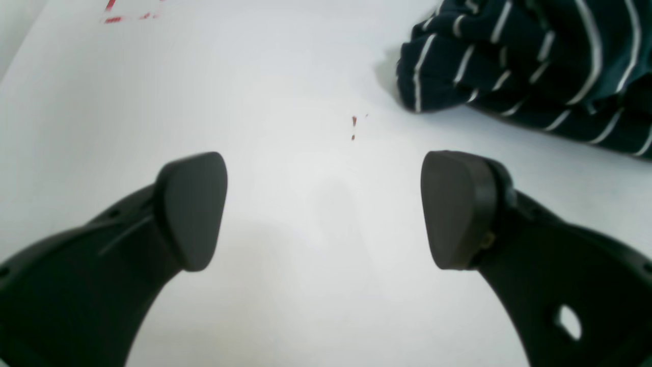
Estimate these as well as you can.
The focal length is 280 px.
**Tell me: point (491, 193) or point (273, 257), which is nearer the camera?**
point (491, 193)

**Tell me: point (150, 42) or point (325, 349), which is nearer the camera?**
point (325, 349)

**Tell me: point (79, 216) or point (601, 20), which is nearer the camera?**
point (601, 20)

**What's the camera's distance to point (60, 220) (cm)? Round it. Leave out the unit.**
23

**In the actual world, point (79, 216) is how far from point (325, 349) (cm)? Round it. Leave out the unit.**
23

**Estimate the real-world distance between point (491, 193) and point (273, 257). Measure in cm. Round it. Leave out the unit.**
16

**What is the Euclidean distance between point (150, 42) and point (60, 220) (cm)? Round it. Leave out the unit.**
21

